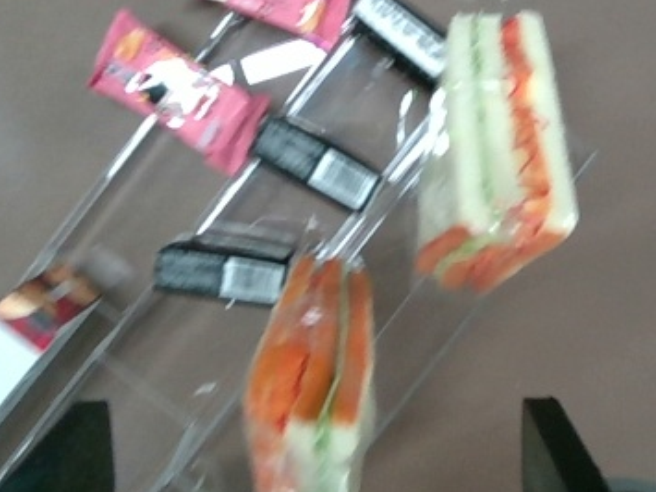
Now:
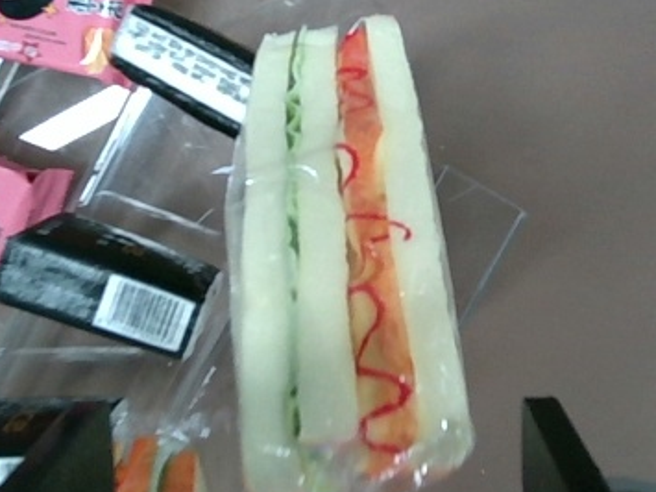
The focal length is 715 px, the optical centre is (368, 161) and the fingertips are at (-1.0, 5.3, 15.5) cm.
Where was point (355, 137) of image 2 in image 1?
[515, 74]
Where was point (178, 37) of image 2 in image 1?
[398, 6]
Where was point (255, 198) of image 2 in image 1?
[459, 95]
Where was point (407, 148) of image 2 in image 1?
[546, 83]
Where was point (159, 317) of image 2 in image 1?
[351, 185]
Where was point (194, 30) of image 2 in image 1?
[405, 5]
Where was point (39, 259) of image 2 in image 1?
[283, 135]
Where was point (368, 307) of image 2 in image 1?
[524, 155]
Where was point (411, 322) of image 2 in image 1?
[547, 164]
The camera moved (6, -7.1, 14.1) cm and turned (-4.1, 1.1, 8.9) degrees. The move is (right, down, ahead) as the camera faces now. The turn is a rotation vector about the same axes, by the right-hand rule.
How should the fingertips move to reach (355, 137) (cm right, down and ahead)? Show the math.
In image 1: (515, 74)
Lens distortion: small
Corrected for the turn = (515, 74) rotated by (4.1, -1.1, -8.9) degrees = (483, 1)
Shift in y = 1 - 137 = -136 px
Pixels from centre = 1 - 161 = -160 px
Depth = (focal length · move down - pixels from centre · move ahead) / shift = (715 · (-7.1) - (-160) · 14.1) / (-136) = (-5076.5 - (-2256)) / (-136) = -2820.5 / (-136) = 20.7 cm
Right of the camera = (x - centre x) · depth / focal length = (355 - 368) · 20.7 / 715 = -0.4 cm
Down from the camera = (y - centre y) · depth / focal length = (137 - 161) · 20.7 / 715 = -0.7 cm
Offset = (right, down, depth) - fingertips = (-0.4, -0.7, 20.7) - (-1.0, 5.3, 15.5) = (0.6, -6.0, 5.2) cm
Between the fingers? no
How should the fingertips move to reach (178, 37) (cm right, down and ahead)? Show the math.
In image 1: (398, 6)
Lens distortion: small
Corrected for the turn = (398, 6) rotated by (4.1, -1.1, -8.9) degrees = (356, -50)
Shift in x = 356 - 178 = 178 px
Pixels from centre = 356 - 368 = -12 px
Depth = (focal length · move right - pixels from centre · move ahead) / shift = (715 · 6 - (-12) · 14.1) / 178 = (4290 - (-169.2)) / 178 = 4459.2 / 178 = 25.1 cm
Right of the camera = (x - centre x) · depth / focal length = (178 - 368) · 25.1 / 715 = -6.7 cm
Down from the camera = (y - centre y) · depth / focal length = (37 - 161) · 25.1 / 715 = -4.4 cm
Offset = (right, down, depth) - fingertips = (-6.7, -4.4, 25.1) - (-1.0, 5.3, 15.5) = (-5.7, -9.7, 9.6) cm
Between the fingers? no
